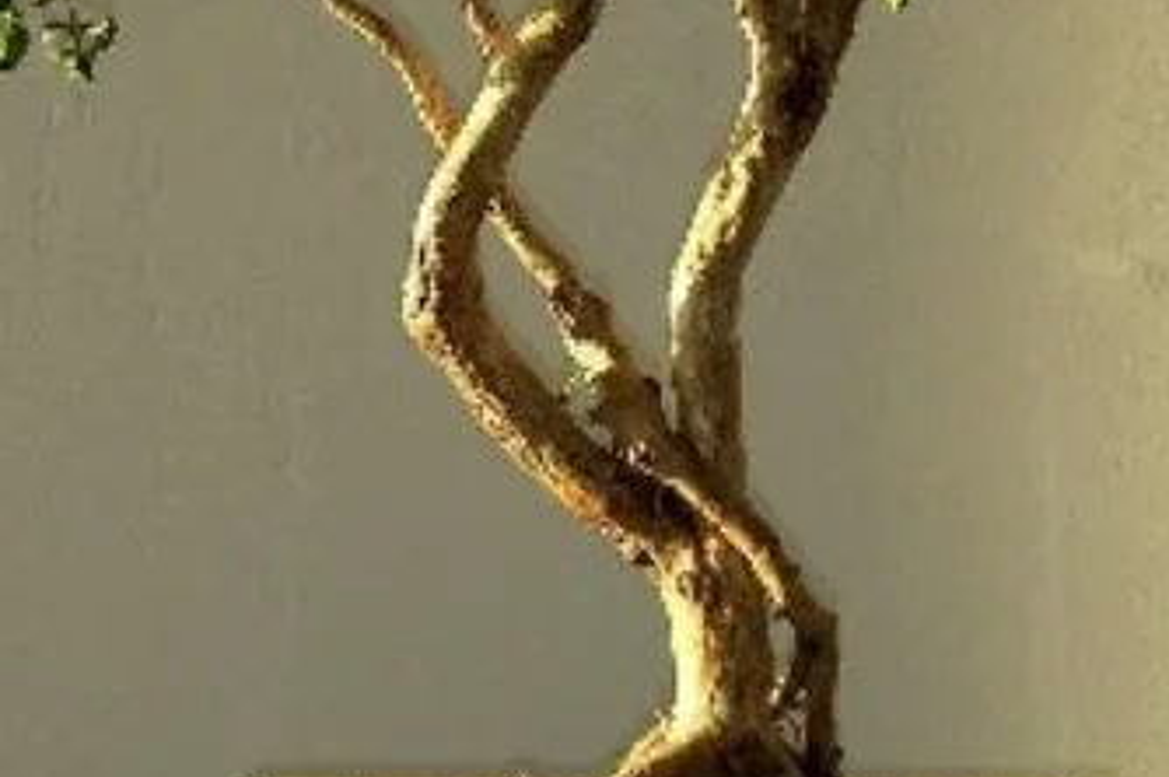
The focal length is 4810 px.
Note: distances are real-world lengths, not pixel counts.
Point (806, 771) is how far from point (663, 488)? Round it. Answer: Roughly 3 inches
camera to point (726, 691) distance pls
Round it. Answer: Roughly 43 inches
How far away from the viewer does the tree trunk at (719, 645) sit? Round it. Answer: Roughly 44 inches
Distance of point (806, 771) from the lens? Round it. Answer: Roughly 45 inches
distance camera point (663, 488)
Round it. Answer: Roughly 44 inches
